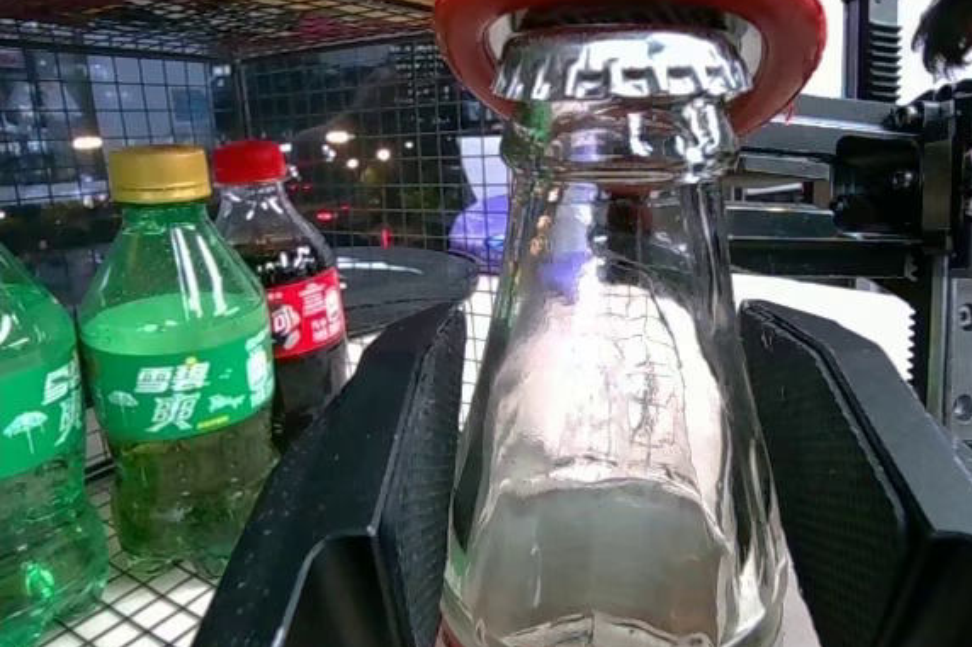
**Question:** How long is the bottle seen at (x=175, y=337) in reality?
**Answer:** 160 mm

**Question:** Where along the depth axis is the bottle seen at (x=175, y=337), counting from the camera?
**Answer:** 224 mm

